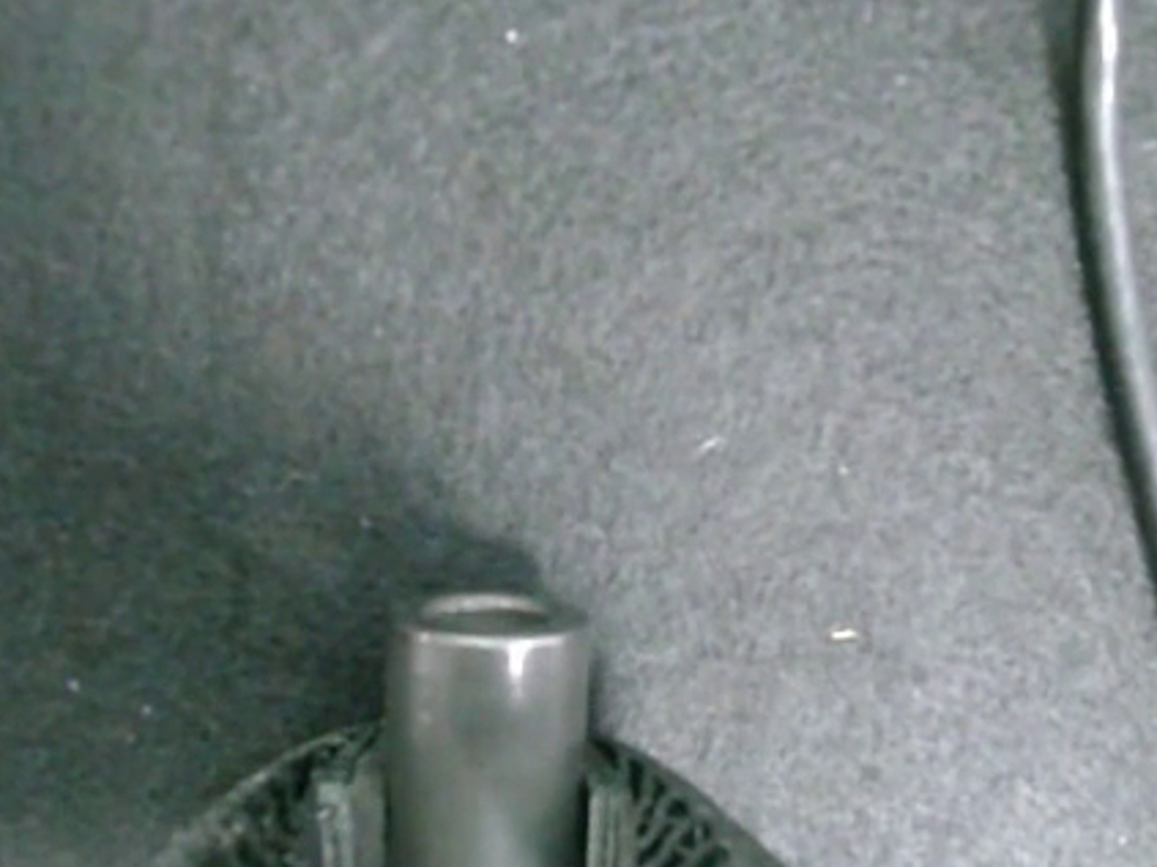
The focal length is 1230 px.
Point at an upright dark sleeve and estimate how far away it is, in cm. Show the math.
Position in the image: (490, 799)
Endpoints: (387, 804), (583, 804)
Span in the image = 583 - 387 = 196 px
Physical span ~ 1.8 cm
Distance from the camera = focal length * physical span / span in the image = 1230 * 1.8 / 196 = 11.3 cm
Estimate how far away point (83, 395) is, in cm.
11.8
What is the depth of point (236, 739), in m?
0.125
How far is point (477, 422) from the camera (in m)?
0.121
